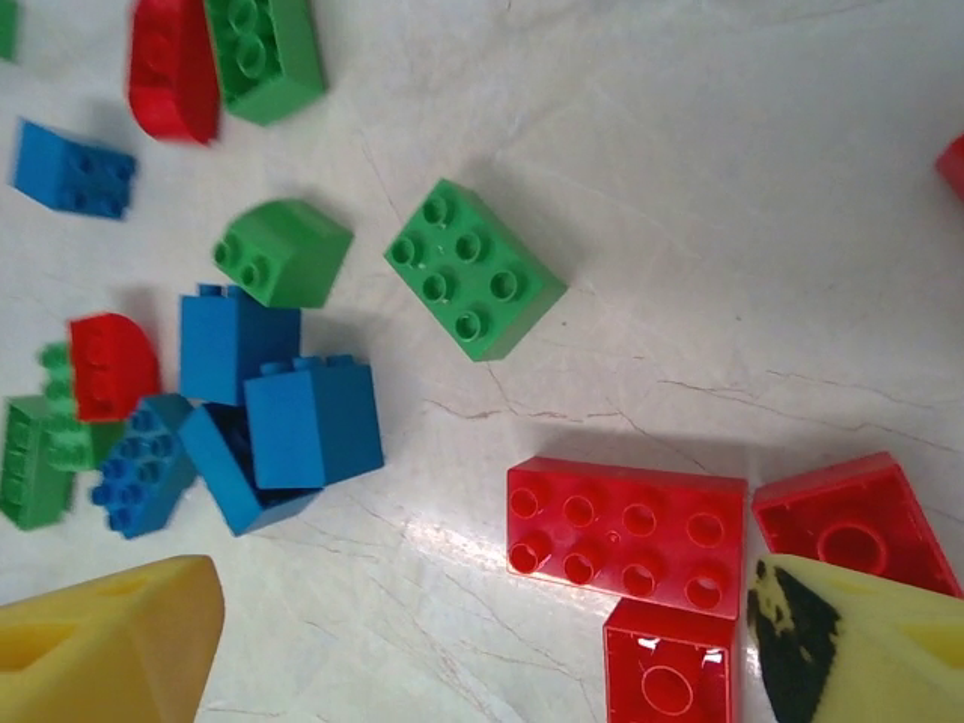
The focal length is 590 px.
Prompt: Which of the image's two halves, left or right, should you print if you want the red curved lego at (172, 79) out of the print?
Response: right

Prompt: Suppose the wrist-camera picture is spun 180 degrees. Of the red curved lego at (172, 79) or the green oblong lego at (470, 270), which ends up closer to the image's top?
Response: the green oblong lego

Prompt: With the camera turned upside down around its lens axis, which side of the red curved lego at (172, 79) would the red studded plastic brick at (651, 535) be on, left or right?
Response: left

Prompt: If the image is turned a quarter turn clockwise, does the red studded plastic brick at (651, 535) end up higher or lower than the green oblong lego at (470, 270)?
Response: lower

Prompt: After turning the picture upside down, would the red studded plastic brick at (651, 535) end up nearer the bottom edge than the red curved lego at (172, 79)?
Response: no

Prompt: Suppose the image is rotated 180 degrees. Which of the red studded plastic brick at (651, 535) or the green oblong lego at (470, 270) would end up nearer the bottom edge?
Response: the green oblong lego

